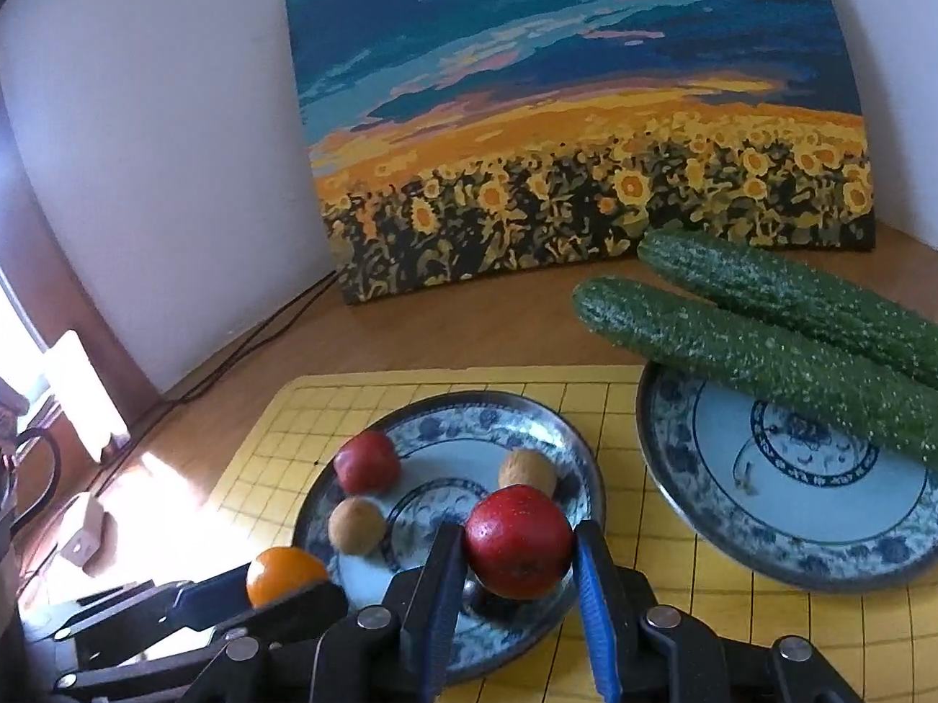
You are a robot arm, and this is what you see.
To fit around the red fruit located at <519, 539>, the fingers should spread 2.8 cm.
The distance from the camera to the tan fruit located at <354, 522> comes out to 17.7 cm.
